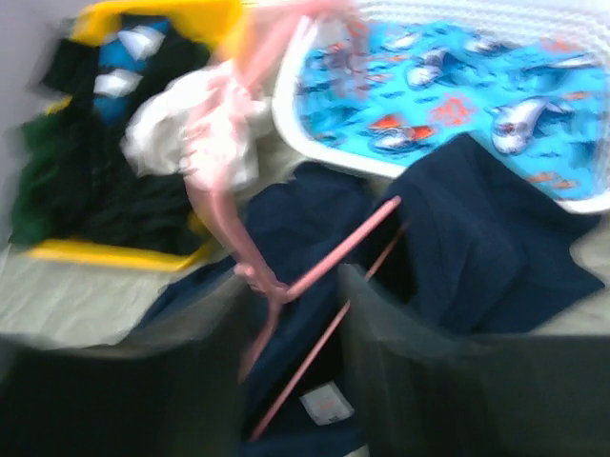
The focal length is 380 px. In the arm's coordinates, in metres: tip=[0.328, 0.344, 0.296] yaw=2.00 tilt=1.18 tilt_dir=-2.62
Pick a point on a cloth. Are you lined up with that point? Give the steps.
Cloth: at (299, 218)
Going straight down, the gripper lands at: (363, 315)
Error right in the image ≈ -0.063 m
Error up in the image ≈ 0.101 m
Image right, in the arm's axes = (cos(yaw), sin(yaw)) = (cos(2.00), sin(2.00)) = (-0.416, 0.909)
Image up, in the arm's axes = (-sin(yaw), cos(yaw)) = (-0.909, -0.416)
Move = error right × image right + error up × image up = -0.063 × (-0.416, 0.909) + 0.101 × (-0.909, -0.416) = (-0.066, -0.099) m
New position = tip + move = (0.328, 0.344) + (-0.066, -0.099) = (0.262, 0.245) m
Length of the move = √((-0.066)² + (-0.099)²) = 0.119 m
Lined up (within 0.02 m)? 0.119 ≥ 0.02, so no
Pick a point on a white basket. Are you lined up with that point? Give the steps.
White basket: at (581, 23)
Going straight down, the gripper lands at: (363, 315)
Error right in the image ≈ 0.243 m
Error up in the image ≈ 0.296 m
Image right, in the arm's axes = (cos(yaw), sin(yaw)) = (cos(2.00), sin(2.00)) = (-0.416, 0.909)
Image up, in the arm's axes = (-sin(yaw), cos(yaw)) = (-0.909, -0.416)
Move = error right × image right + error up × image up = 0.243 × (-0.416, 0.909) + 0.296 × (-0.909, -0.416) = (-0.370, 0.098) m
New position = tip + move = (0.328, 0.344) + (-0.370, 0.098) = (-0.042, 0.442) m
Length of the move = √((-0.370)² + 0.098²) = 0.383 m
Lined up (within 0.02 m)? 0.383 ≥ 0.02, so no
